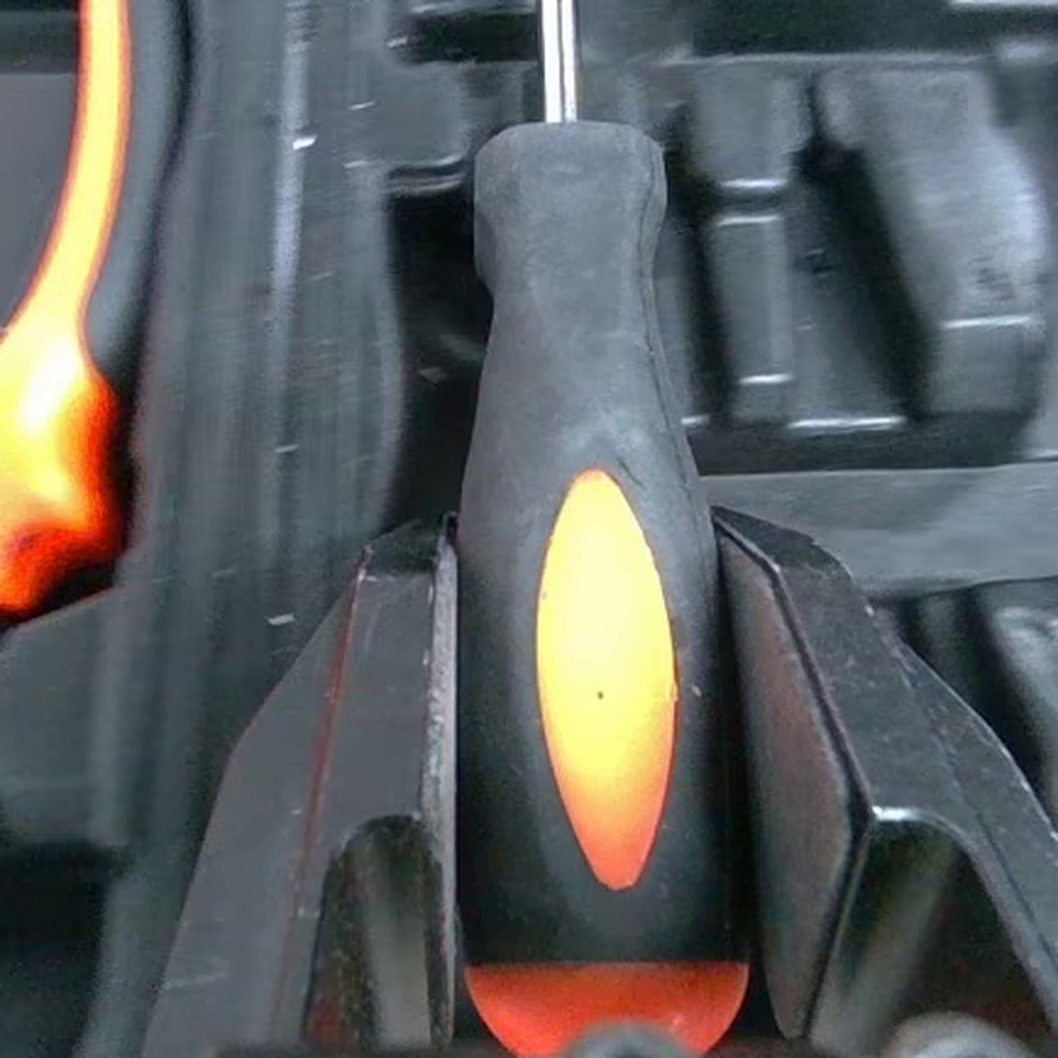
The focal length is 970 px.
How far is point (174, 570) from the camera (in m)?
0.094
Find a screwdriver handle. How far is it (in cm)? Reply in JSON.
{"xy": [592, 778], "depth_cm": 7.3}
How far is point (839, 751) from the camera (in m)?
0.061
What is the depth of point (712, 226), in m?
0.119
